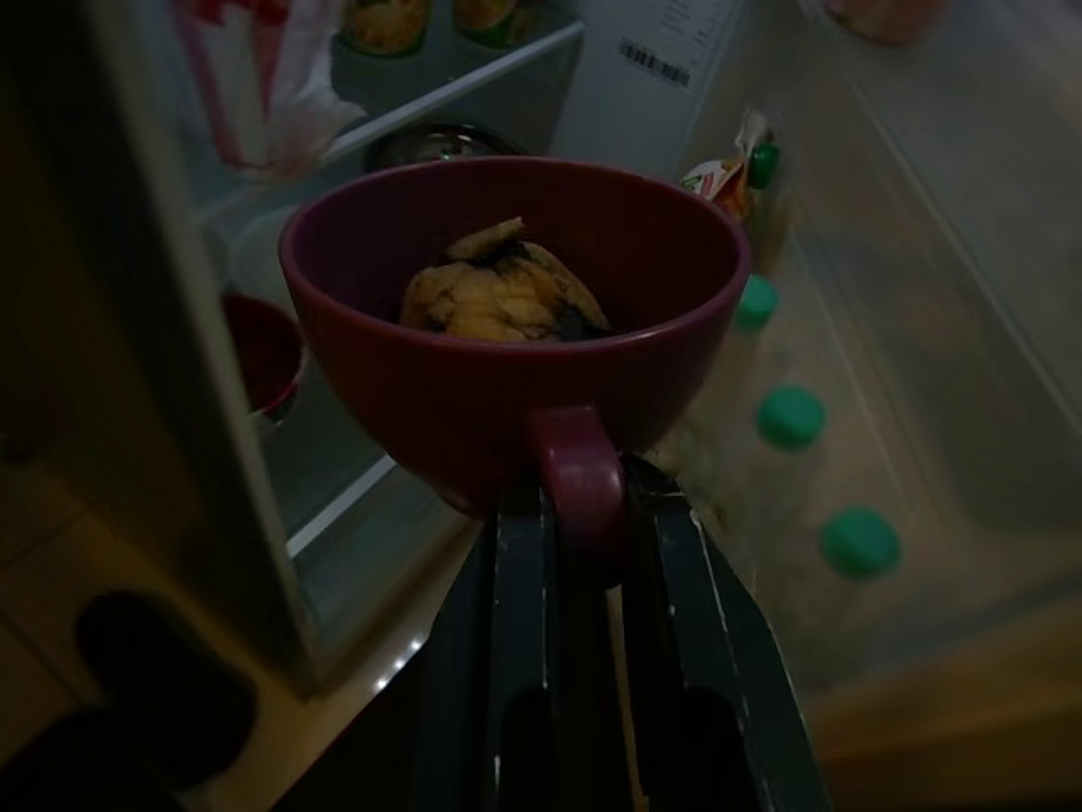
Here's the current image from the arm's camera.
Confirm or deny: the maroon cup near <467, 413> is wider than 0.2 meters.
No

